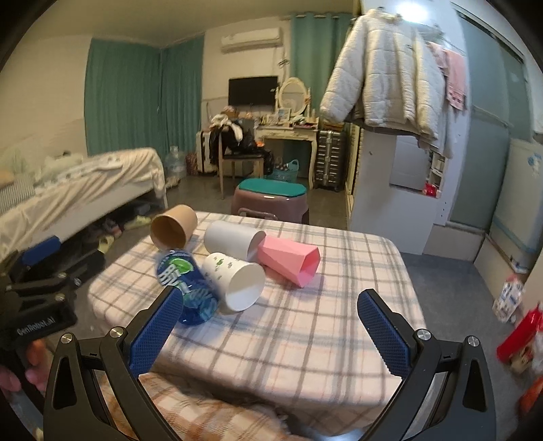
* **desk pixel:** (339, 305)
